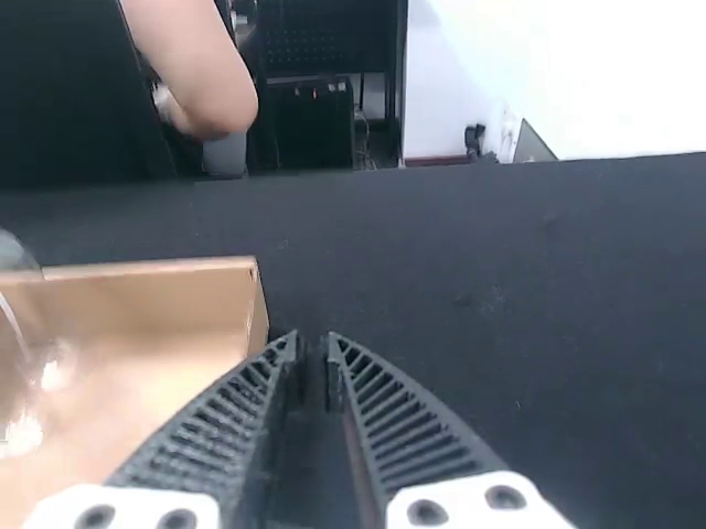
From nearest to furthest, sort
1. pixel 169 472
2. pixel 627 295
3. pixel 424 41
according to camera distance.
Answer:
pixel 169 472 < pixel 627 295 < pixel 424 41

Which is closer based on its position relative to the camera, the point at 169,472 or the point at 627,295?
the point at 169,472

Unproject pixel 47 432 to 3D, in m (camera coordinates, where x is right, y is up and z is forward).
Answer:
(-0.152, -0.088, 0.256)

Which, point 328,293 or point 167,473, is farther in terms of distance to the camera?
point 328,293

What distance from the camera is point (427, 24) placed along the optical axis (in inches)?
50.68

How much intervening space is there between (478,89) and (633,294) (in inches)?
44.95

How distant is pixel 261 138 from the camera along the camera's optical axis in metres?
1.208

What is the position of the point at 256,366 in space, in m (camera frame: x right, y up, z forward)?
(-0.021, -0.026, 0.120)

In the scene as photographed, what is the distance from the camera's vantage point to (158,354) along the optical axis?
0.289 m

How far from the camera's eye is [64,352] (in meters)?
0.285

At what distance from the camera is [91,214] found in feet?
1.358

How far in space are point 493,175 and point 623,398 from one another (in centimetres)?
21.5

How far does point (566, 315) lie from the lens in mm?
288

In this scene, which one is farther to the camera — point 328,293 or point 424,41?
point 424,41

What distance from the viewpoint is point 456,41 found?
1.281 m

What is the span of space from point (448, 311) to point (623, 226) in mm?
150

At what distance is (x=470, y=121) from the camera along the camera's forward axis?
1.385m

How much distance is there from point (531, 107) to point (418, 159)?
48.3 cm

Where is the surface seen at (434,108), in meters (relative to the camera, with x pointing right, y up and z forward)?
(0.248, 0.422, 1.402)

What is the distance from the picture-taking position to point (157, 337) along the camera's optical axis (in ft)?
0.975

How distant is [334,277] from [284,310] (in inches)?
1.63

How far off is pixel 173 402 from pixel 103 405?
0.038m

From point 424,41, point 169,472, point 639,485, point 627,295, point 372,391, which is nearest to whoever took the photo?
point 169,472
